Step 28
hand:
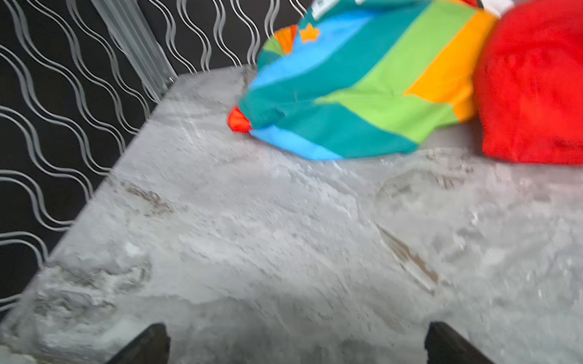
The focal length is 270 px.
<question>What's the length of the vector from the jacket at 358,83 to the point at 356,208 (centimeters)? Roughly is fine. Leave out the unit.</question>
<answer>10</answer>
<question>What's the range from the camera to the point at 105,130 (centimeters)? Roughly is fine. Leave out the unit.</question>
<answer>38</answer>
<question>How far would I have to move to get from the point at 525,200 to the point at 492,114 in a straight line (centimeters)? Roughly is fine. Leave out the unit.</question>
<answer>6</answer>
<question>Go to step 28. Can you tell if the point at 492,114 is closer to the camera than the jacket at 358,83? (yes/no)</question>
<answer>yes</answer>
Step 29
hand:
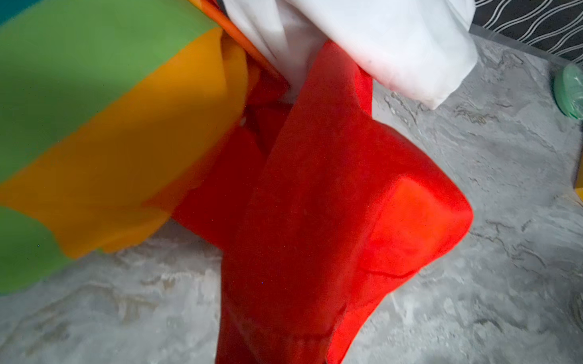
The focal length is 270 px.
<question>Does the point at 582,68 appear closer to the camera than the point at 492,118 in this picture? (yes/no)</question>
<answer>no</answer>
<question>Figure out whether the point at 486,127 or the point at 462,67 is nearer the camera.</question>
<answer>point at 462,67</answer>
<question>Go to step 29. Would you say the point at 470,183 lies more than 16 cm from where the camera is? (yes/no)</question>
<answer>yes</answer>
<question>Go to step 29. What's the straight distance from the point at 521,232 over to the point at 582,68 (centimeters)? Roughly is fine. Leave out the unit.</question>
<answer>38</answer>
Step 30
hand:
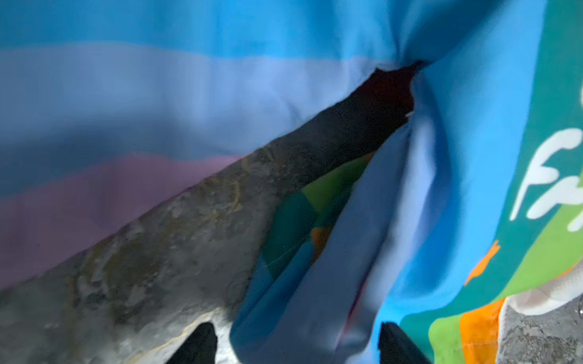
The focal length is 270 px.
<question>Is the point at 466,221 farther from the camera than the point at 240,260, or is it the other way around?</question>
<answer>point at 240,260</answer>
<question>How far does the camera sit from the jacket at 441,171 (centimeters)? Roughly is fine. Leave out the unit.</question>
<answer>9</answer>
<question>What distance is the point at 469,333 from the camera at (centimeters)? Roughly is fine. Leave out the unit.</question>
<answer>16</answer>
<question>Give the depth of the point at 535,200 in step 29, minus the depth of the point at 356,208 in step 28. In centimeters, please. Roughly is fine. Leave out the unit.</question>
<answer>10</answer>
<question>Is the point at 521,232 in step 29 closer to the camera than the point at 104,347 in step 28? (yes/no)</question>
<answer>no</answer>
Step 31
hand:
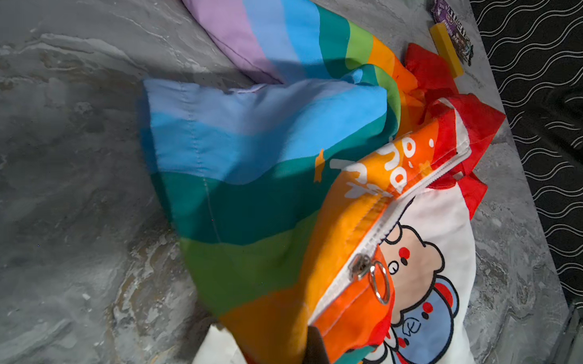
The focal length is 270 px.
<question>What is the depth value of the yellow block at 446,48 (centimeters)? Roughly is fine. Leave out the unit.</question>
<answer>45</answer>
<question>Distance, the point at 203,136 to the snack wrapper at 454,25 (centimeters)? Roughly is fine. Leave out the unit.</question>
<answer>52</answer>
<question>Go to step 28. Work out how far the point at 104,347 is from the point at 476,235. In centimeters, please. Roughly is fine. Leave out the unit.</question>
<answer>25</answer>
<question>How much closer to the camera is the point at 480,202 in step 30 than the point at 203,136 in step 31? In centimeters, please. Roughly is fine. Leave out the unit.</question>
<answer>9</answer>
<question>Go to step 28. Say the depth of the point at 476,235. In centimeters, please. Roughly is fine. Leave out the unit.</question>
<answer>17</answer>
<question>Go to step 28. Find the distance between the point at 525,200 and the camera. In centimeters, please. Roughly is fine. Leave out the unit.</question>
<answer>17</answer>
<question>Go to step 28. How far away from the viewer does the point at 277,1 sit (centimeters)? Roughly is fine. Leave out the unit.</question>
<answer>38</answer>
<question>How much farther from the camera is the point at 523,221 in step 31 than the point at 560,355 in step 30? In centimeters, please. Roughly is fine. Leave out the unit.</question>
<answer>28</answer>
